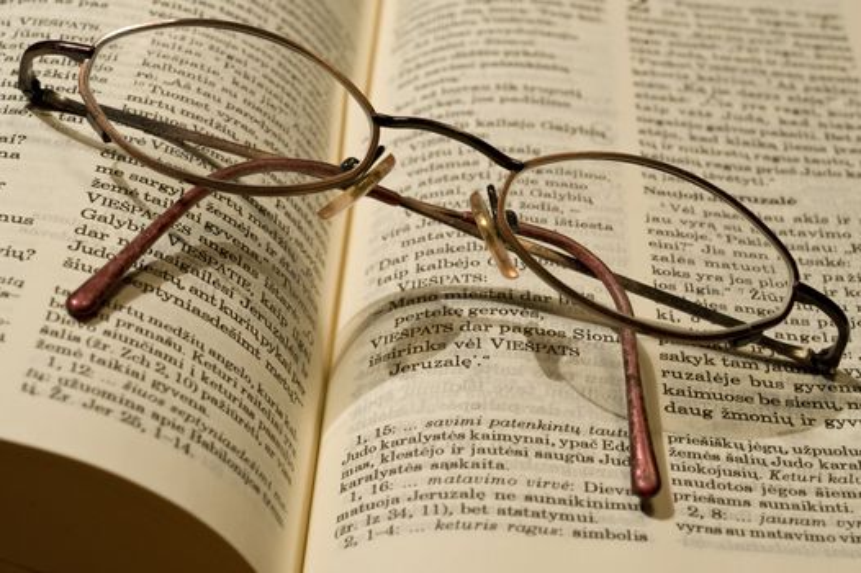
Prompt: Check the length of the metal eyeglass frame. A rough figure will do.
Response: 132 mm.

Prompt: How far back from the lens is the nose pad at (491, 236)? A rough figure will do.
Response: 228 mm.

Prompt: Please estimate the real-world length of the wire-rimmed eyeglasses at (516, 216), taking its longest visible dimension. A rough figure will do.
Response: 138 mm.

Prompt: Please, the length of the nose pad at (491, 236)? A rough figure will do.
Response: 14 mm.

